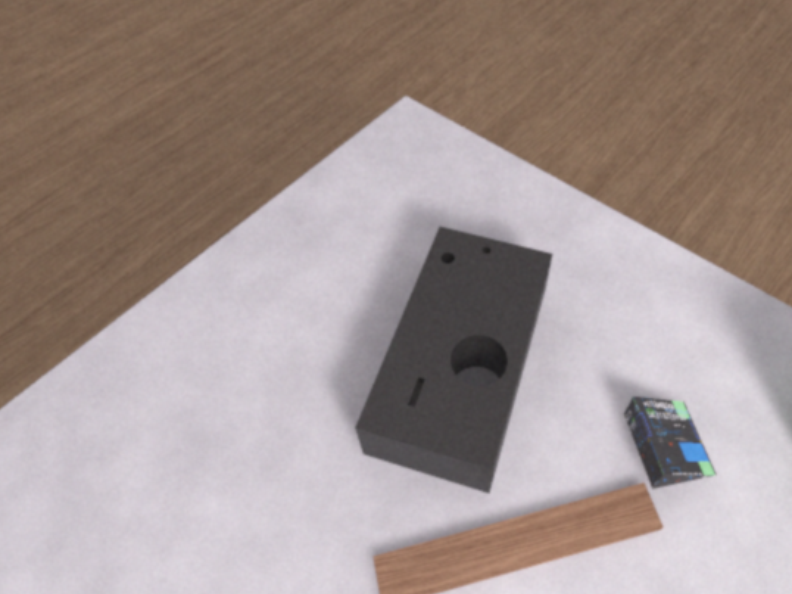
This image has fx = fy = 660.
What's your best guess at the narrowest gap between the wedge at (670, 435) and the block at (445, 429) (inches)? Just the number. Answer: 3.5
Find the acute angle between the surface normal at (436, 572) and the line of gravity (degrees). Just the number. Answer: 0
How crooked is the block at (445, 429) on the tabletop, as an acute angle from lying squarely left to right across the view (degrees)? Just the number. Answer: 70
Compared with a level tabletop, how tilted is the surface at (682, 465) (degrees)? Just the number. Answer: 33
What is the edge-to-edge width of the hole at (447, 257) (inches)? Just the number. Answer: 0.5
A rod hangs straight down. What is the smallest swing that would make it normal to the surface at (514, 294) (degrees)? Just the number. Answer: 0
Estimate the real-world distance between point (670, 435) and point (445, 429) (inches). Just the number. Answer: 7.0
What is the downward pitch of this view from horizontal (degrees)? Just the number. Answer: 56
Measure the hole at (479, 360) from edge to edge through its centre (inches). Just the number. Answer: 1.8
